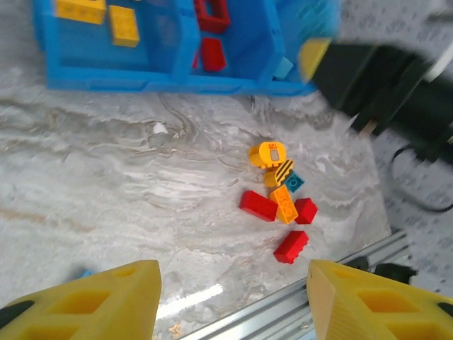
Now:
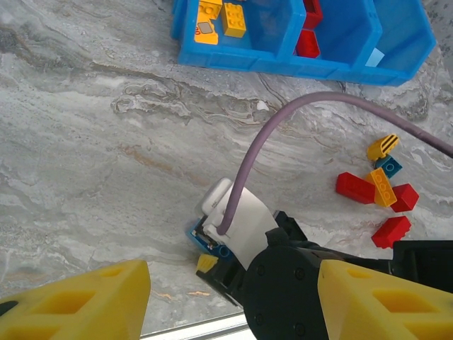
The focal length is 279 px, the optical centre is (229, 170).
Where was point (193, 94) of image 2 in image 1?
[72, 122]
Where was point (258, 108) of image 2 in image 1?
[155, 131]
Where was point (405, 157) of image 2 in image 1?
[310, 167]
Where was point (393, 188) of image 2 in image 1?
[295, 202]
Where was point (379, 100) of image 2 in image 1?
[288, 110]
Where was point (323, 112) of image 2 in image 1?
[229, 129]
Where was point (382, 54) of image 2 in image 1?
[291, 64]
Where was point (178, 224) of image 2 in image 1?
[55, 281]
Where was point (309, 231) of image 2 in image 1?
[211, 259]
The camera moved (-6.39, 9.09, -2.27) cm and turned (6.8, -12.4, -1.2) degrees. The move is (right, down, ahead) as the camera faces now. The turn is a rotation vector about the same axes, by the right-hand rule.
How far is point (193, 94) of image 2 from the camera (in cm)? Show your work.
Match in image 1: (72, 122)
Lens distortion: small
Without the rotation = (72, 122) rotated by (-6.8, 12.4, 1.2) degrees = (146, 156)
Parallax in y = 156 - 94 = 62 px
Pixels from centre = 156 - 170 = -14 px
Depth = (focal length * move down - pixels from centre * move ahead) / parallax = (279 * 9.09 - (-14) * (-2.27)) / 62 = (2536.11 - 31.78) / 62 = 2504.33 / 62 = 40.4 cm
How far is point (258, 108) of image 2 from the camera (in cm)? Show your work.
Match in image 1: (155, 131)
Lens distortion: small
Without the rotation = (155, 131) rotated by (-6.8, 12.4, 1.2) degrees = (218, 164)
Parallax in y = 164 - 108 = 56 px
Pixels from centre = 164 - 170 = -6 px
Depth = (focal length * move down - pixels from centre * move ahead) / parallax = (279 * 9.09 - (-6) * (-2.27)) / 56 = (2536.11 - 13.62) / 56 = 2522.49 / 56 = 45.0 cm
